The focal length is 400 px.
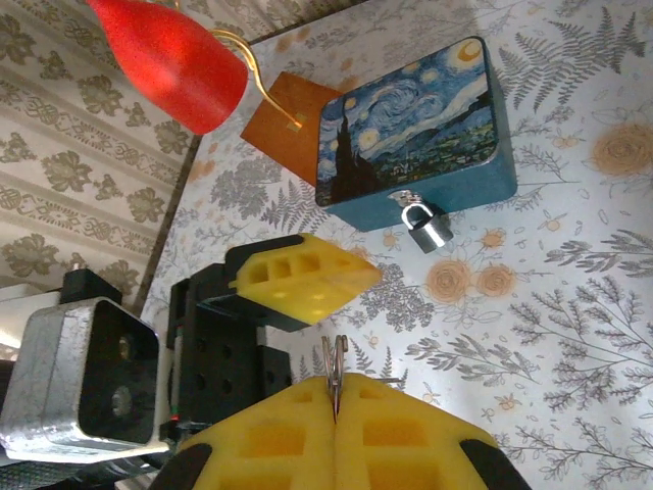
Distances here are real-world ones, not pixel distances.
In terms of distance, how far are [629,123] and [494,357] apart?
218 millimetres

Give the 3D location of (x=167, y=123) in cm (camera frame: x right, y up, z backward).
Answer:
(-30.9, 23.3, -75.8)

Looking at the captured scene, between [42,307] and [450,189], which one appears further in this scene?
[450,189]

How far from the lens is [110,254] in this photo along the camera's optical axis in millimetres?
690

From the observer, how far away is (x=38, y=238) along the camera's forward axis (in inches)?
23.86

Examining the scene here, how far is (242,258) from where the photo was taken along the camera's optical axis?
0.604 ft

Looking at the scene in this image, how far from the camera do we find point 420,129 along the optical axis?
1.128ft

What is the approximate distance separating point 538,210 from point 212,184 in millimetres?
492

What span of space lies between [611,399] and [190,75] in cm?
39.1

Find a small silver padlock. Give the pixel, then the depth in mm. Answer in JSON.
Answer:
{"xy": [423, 227], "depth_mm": 363}

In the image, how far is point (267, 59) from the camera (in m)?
0.680

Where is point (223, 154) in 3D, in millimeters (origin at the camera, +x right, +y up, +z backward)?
(-175, 150, -661)

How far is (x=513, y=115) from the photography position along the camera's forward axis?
1.240 feet

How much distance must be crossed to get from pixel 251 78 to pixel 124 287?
0.434 m

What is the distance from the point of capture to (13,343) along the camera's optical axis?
4.78 inches

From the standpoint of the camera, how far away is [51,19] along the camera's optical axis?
0.603m

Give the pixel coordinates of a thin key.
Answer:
(335, 368)

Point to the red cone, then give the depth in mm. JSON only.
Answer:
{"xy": [168, 51], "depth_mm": 303}

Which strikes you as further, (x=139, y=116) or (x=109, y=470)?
(x=139, y=116)

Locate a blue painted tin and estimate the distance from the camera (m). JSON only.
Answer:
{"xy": [413, 123], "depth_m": 0.350}

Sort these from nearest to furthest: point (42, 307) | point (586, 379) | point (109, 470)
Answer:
point (42, 307) → point (109, 470) → point (586, 379)
